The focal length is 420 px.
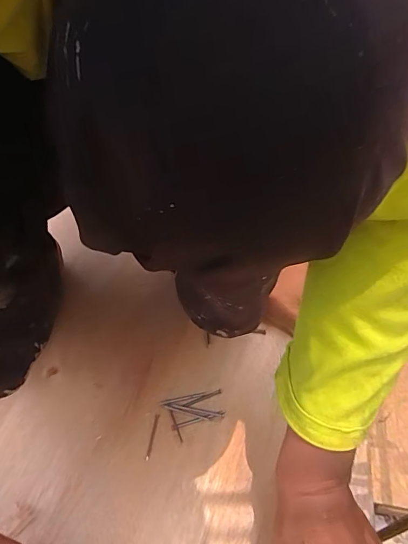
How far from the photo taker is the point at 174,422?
0.400 meters

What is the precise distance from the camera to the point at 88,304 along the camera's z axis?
0.490 meters

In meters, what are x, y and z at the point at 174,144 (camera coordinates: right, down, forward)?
(-0.017, -0.073, 0.238)

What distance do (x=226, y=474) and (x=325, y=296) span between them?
20.6 centimetres

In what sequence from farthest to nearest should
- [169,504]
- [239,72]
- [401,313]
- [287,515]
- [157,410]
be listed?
1. [157,410]
2. [169,504]
3. [287,515]
4. [401,313]
5. [239,72]

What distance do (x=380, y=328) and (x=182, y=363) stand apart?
0.246m

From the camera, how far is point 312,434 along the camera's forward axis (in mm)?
275

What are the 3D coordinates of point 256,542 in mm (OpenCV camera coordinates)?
(43, 221, 340)

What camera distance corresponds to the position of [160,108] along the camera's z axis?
235 mm

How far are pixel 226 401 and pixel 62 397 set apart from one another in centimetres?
16.7

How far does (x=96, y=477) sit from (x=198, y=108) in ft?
1.072

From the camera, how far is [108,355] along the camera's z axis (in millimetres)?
451

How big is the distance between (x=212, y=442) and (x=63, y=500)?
13.9 cm

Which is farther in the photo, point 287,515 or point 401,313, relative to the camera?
point 287,515

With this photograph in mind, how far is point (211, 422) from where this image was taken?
39.8cm

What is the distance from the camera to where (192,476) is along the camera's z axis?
0.372 metres

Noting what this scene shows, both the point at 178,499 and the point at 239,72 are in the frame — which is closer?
the point at 239,72

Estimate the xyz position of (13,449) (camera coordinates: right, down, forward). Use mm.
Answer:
(-181, 169, 396)

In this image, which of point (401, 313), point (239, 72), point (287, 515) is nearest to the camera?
point (239, 72)

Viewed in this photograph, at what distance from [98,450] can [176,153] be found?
0.292 metres

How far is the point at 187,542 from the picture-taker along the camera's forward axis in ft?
1.120

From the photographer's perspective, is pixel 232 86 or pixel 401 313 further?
pixel 401 313

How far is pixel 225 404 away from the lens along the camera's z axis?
1.348 ft
